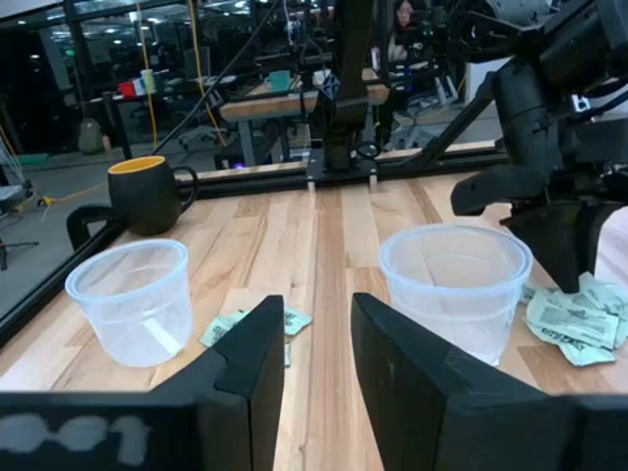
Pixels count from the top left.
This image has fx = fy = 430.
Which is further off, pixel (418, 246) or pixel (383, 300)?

Pixel (383, 300).

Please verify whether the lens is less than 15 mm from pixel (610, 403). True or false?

False.

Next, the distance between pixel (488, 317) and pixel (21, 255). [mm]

Approximately 3492 mm.

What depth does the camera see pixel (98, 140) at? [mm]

Approximately 4849 mm.

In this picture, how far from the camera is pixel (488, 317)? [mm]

Approximately 290 mm.

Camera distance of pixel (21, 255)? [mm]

Approximately 2943 mm.

